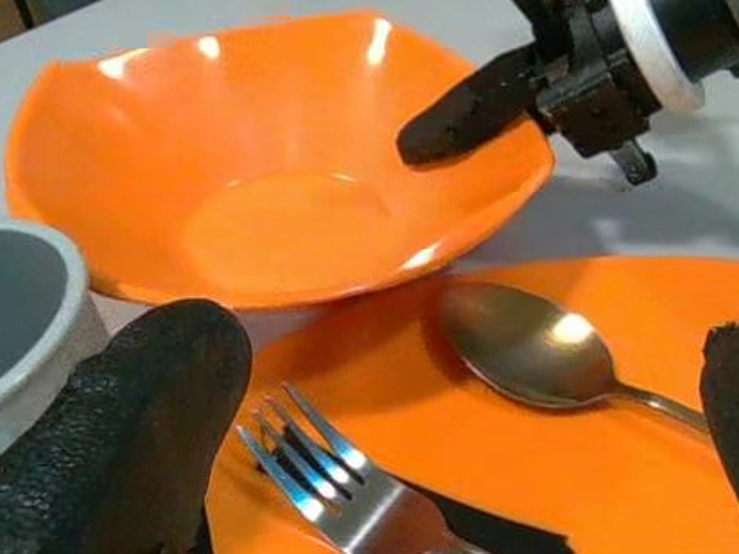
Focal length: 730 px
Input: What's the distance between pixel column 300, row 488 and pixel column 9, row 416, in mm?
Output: ~80 millimeters
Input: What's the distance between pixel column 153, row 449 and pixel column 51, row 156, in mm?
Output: ~238 millimeters
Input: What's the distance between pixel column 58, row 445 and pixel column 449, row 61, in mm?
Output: ~272 millimeters
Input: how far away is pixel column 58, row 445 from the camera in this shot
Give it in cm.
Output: ~6.5 centimeters
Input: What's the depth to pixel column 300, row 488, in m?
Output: ~0.207 meters
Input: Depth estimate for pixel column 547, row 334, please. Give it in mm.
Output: ~238 millimeters
